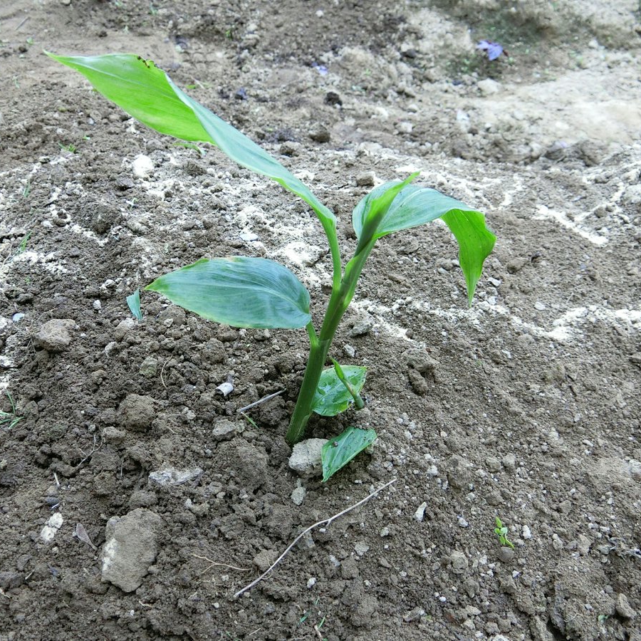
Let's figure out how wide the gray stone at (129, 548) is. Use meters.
0.036 m
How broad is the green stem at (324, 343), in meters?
0.015 m
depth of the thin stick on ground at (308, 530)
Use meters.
0.485 m
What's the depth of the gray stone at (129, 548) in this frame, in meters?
0.469 m
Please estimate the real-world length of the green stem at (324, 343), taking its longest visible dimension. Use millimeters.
145 mm
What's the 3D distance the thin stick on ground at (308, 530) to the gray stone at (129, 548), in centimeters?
12.4 cm
